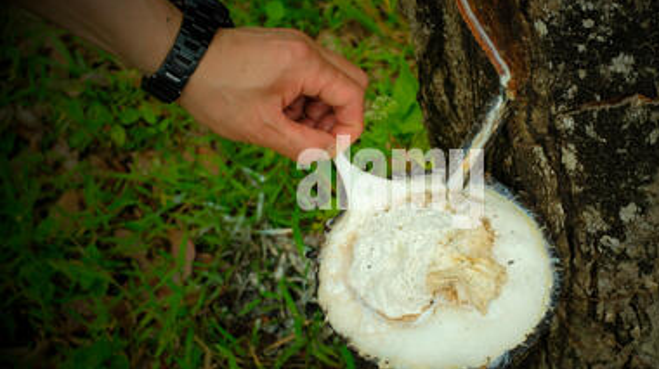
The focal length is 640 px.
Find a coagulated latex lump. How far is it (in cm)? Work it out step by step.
Position in the image: (424, 264)
Endpoints: (352, 260), (503, 267)
Apparent span = √((503 − 352)² + (267 − 260)²) = 151 px
Real span ≈ 7.5 cm
Distance from the camera = focal length × real span ÷ apparent span = 640 × 7.5 ÷ 151 = 31.8 cm
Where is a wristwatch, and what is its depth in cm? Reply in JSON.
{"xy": [186, 40], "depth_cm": 35.8}
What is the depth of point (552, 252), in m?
0.323
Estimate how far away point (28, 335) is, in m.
0.501
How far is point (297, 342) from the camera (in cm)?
47.7
